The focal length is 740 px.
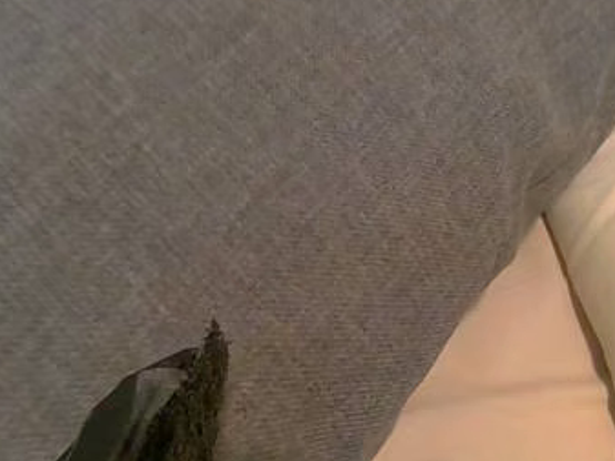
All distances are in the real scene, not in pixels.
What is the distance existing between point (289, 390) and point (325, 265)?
1.08 inches

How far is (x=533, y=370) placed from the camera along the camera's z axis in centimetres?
25.3

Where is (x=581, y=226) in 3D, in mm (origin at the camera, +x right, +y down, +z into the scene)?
(102, -1, 269)

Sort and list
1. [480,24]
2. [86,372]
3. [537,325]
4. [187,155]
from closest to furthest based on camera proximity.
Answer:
[86,372] → [187,155] → [480,24] → [537,325]

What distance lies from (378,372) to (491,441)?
9.8 centimetres

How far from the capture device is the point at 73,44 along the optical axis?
0.168m

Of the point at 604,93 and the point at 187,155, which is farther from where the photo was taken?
the point at 604,93

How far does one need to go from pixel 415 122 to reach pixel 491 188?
0.028m

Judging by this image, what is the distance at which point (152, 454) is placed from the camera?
0.082 meters

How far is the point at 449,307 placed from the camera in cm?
17.8

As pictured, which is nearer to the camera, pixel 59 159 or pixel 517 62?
pixel 59 159

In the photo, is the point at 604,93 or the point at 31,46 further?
the point at 604,93

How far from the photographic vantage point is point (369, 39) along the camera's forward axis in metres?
0.175

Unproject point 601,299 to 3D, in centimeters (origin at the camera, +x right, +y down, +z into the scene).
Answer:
(10.5, 2.5, 25.6)

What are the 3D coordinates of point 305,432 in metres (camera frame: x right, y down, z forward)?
(0.000, 0.040, 0.145)

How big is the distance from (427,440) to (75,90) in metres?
0.152

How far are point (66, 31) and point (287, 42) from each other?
0.048 metres

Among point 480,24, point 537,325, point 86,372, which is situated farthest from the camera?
point 537,325

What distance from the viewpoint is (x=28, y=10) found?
0.565ft

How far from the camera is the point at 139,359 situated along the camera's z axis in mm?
134

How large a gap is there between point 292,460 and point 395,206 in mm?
59

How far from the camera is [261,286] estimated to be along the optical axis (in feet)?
0.482

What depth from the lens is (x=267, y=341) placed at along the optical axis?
14.4 centimetres
